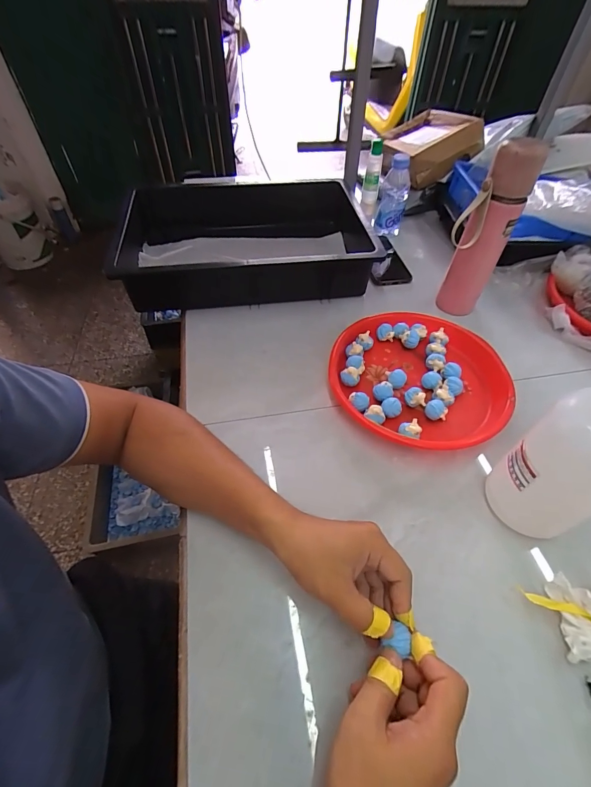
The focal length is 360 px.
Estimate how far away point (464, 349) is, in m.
0.515
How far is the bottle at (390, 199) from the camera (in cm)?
75.8
